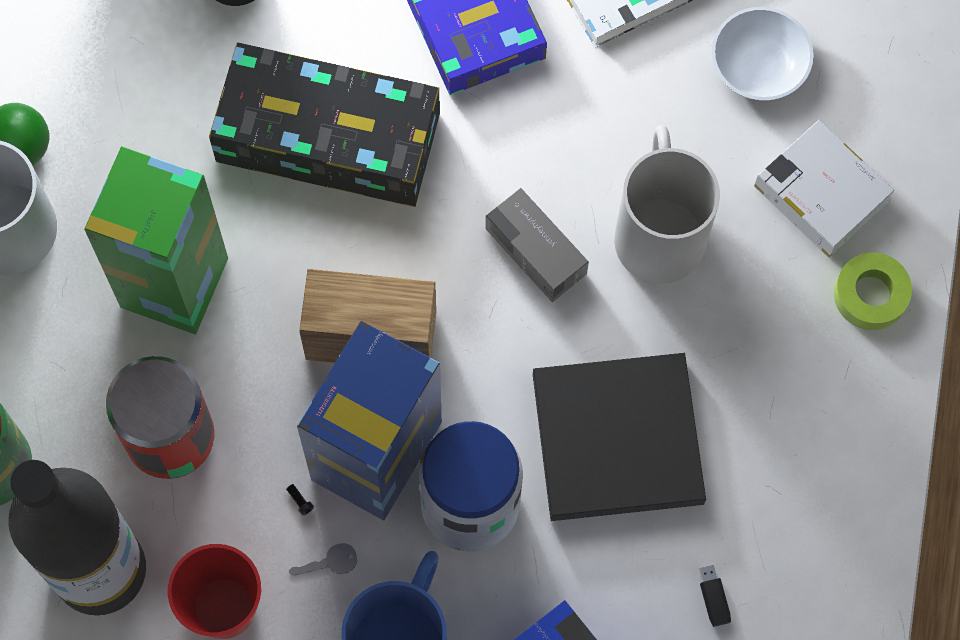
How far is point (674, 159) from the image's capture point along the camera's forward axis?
1.850 m

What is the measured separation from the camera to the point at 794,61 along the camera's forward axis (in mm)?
1972

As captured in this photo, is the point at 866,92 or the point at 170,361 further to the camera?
the point at 866,92

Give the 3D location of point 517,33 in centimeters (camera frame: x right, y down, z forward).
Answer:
(3.2, -24.5, 194.9)

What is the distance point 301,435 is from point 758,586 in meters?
0.400

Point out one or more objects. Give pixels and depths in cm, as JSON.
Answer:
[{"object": "bottle", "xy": [75, 537], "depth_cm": 163.2}]

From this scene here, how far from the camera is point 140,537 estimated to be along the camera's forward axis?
1849mm

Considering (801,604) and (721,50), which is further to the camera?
(721,50)

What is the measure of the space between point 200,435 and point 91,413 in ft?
0.409

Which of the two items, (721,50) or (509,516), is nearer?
(509,516)

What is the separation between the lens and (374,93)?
1.905m

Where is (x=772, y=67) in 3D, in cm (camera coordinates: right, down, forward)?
(25.3, -21.9, 197.5)

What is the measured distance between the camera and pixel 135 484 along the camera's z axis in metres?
1.862

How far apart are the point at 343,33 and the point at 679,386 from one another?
0.431m

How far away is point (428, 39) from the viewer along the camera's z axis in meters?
1.961

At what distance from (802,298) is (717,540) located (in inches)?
8.71

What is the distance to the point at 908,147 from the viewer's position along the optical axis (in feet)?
6.423

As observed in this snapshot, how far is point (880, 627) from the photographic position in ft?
6.010
